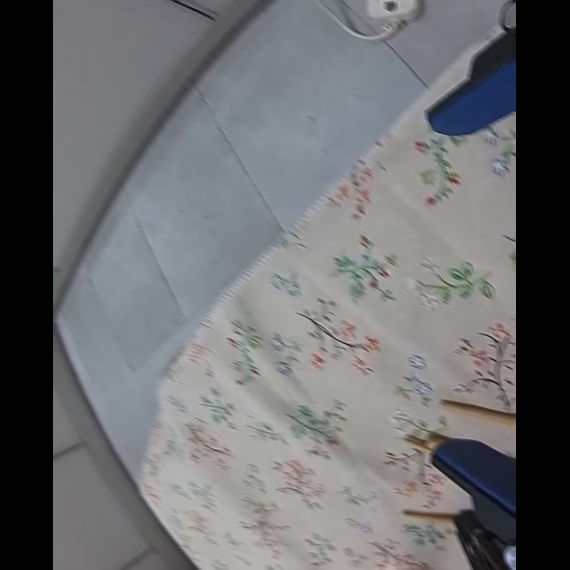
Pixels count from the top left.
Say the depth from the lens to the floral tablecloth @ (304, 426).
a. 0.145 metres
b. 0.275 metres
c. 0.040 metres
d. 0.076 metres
b

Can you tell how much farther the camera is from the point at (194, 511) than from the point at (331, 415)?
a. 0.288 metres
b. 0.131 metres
b

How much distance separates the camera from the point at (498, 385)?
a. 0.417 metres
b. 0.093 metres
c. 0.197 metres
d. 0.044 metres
c

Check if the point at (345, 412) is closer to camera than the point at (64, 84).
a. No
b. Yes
b

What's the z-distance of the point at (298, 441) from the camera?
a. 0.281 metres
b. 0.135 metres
a

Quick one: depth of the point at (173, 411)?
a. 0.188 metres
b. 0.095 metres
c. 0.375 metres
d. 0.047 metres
c

